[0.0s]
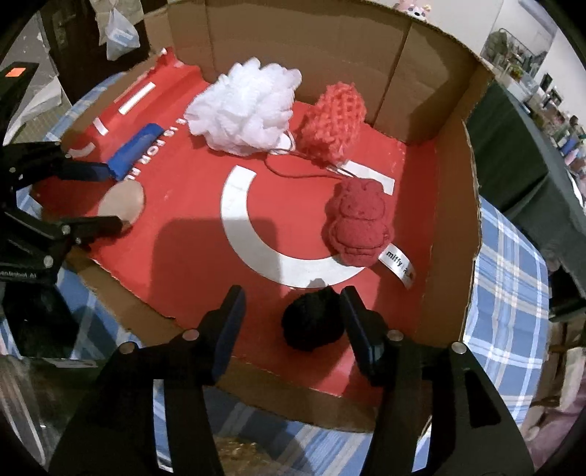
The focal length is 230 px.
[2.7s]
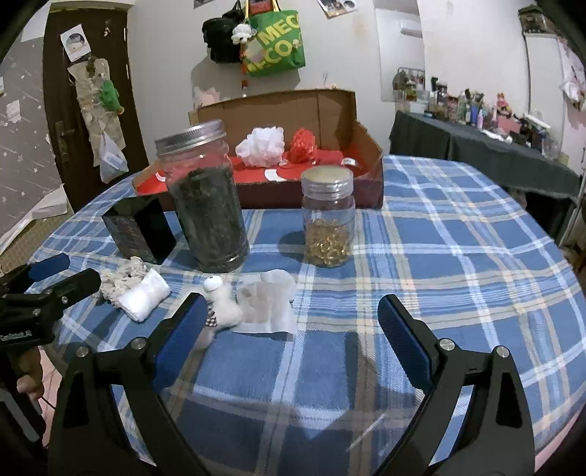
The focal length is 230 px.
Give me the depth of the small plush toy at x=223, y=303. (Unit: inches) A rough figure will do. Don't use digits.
six inches

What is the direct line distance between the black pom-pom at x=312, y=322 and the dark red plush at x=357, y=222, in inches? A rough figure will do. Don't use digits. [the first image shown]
three inches

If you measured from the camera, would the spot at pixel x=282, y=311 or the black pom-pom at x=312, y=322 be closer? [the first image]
the black pom-pom at x=312, y=322

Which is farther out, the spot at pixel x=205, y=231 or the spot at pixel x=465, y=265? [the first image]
the spot at pixel x=205, y=231

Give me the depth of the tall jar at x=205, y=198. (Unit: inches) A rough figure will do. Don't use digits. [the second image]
six inches

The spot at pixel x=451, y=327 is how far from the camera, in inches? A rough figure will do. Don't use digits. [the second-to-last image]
three inches

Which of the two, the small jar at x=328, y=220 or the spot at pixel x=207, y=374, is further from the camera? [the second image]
the small jar at x=328, y=220

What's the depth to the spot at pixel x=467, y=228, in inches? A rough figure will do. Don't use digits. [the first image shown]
four inches

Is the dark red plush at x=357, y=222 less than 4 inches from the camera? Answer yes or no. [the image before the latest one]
no

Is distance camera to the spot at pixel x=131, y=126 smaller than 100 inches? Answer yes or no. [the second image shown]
yes

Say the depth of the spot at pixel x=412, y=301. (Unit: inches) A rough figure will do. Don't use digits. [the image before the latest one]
five inches

